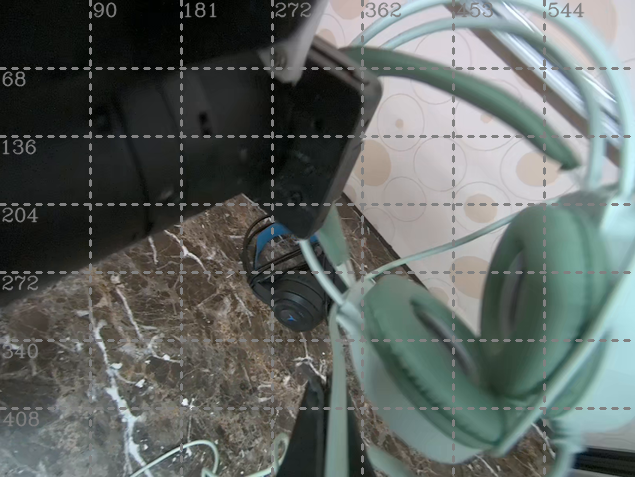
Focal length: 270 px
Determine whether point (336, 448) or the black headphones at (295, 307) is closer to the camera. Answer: point (336, 448)
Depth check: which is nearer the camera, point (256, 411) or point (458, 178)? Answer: point (256, 411)
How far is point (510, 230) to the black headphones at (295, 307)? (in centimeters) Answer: about 32.2 cm
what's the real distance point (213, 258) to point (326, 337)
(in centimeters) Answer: about 24.8 cm
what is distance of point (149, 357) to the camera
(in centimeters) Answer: about 39.1 cm
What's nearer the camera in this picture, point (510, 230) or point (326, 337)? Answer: point (510, 230)
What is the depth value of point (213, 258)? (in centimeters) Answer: about 48.9 cm
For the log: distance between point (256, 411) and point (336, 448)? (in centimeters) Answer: about 41.0 cm
